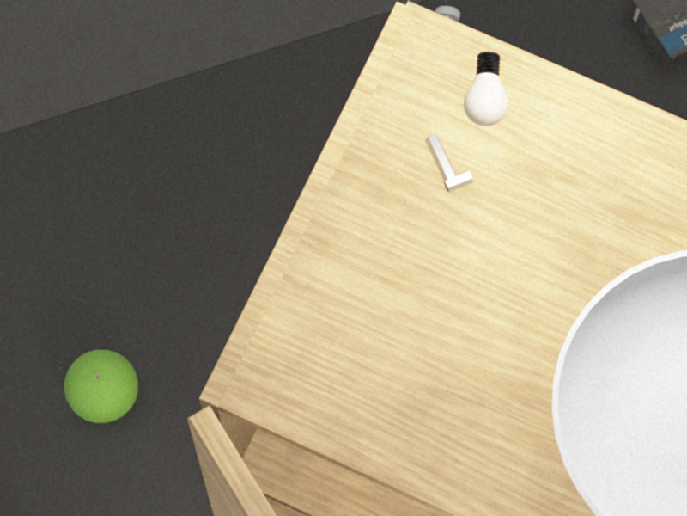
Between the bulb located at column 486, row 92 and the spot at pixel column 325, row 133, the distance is 0.7 m.
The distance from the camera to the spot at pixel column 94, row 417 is 1.7 m.
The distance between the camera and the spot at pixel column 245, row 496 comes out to 1.1 m.
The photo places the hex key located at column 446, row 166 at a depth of 1.2 m.
